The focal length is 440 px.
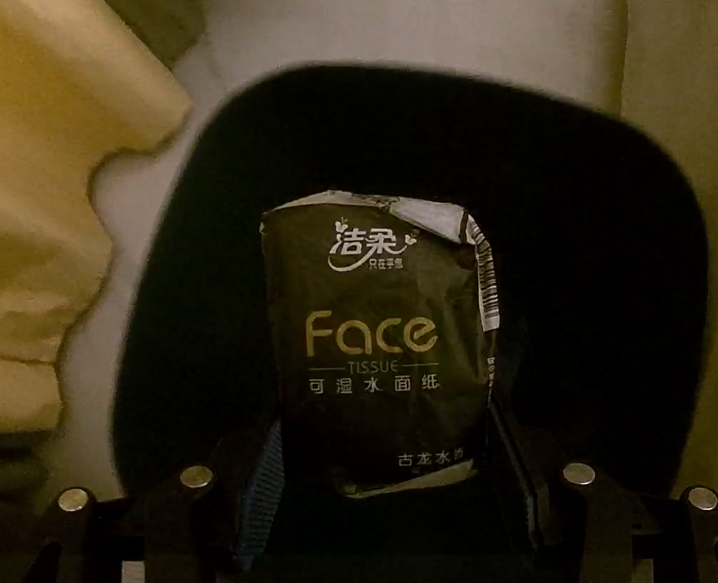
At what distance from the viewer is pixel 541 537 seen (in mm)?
62

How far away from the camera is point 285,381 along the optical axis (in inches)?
3.98

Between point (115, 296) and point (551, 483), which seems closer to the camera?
point (551, 483)

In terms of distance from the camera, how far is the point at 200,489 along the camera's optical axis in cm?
7.1

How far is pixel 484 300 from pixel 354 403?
0.040m

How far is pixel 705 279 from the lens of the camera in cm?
12.4

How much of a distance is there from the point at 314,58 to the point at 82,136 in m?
0.315

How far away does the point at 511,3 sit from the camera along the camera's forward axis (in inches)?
18.08

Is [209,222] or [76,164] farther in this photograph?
[76,164]

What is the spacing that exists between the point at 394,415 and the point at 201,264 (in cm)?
12.0

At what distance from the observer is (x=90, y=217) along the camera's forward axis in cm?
50.1

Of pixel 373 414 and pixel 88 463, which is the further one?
pixel 88 463

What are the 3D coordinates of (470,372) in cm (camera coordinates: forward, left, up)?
(10.0, -2.6, -1.9)

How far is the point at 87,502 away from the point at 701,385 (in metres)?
0.179

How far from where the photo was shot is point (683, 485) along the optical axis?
0.106m

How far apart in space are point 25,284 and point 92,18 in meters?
0.311

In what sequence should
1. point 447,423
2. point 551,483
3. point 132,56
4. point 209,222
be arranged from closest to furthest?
point 551,483
point 447,423
point 209,222
point 132,56

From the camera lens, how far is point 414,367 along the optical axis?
0.324 feet

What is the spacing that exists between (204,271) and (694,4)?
33.3 centimetres

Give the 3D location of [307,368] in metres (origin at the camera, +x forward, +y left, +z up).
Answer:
(0.100, 0.012, -0.018)

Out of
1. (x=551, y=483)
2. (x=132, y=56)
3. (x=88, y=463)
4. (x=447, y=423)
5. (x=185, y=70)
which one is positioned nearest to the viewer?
(x=551, y=483)

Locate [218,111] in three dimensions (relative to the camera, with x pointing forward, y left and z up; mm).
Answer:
(171, 62, 77)

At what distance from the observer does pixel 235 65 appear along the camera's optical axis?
51.4cm
